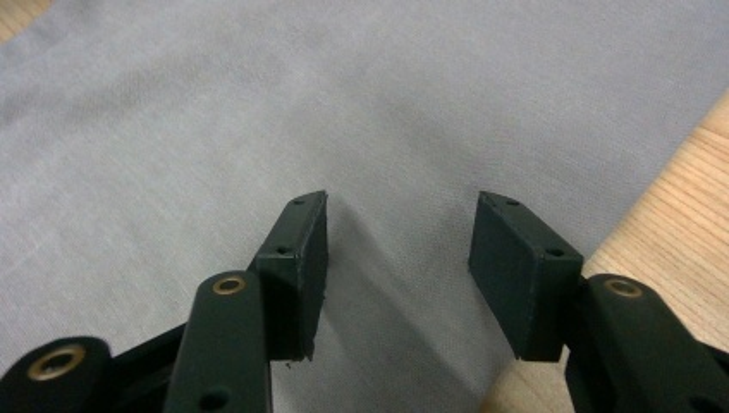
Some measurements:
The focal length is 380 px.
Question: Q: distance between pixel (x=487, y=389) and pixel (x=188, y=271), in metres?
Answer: Around 0.091 m, point to point.

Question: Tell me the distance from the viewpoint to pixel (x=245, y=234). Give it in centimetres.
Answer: The camera is 11.6 cm from pixel (x=245, y=234).

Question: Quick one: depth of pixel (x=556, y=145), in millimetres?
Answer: Pixel (x=556, y=145) sits about 127 mm away.

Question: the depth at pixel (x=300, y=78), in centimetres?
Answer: It's 15.3 cm away.

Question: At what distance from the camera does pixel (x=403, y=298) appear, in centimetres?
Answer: Around 11.7 cm.

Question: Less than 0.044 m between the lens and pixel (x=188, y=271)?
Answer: No.

